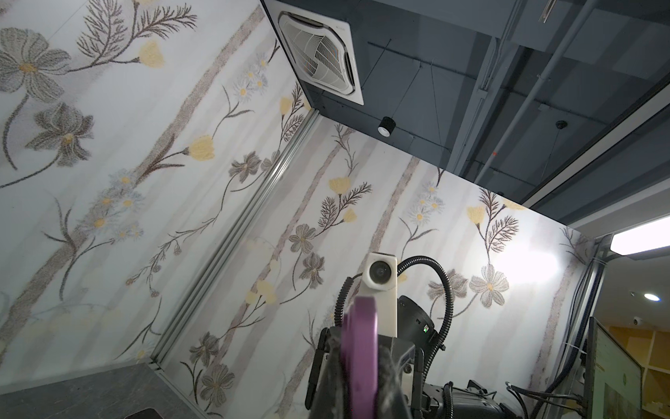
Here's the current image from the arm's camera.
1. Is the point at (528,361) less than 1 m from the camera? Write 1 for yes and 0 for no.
1
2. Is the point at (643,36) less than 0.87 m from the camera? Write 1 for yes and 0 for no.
0
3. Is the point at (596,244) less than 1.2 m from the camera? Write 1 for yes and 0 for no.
1
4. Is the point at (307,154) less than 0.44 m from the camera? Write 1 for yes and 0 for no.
0
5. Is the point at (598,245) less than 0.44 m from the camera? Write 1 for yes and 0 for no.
0
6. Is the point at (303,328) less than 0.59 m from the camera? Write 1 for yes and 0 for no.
0
